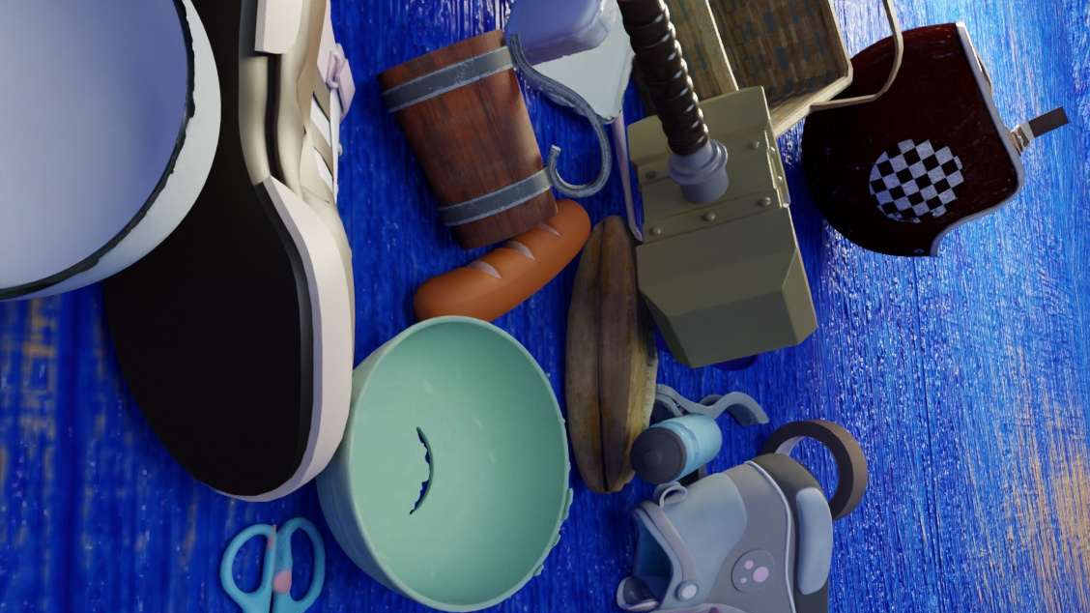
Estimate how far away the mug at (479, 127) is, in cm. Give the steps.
Edge pixels: (458, 42), (546, 221)
Actual size across the view ≈ 12.0 cm
Apparent size = √((546 − 458)² + (221 − 42)²) = 199 px
Focal length ≈ 890 px
Distance from the camera = focal length × actual size ÷ apparent size = 890 × 12.0 ÷ 199 = 53.7 cm
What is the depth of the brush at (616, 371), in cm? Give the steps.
Edge pixels: (610, 216), (610, 492)
Actual size across the view ≈ 19.5 cm
Apparent size = 492 − 216 = 276 px
Distance from the camera = focal length × actual size ÷ apparent size = 890 × 19.5 ÷ 276 = 62.9 cm
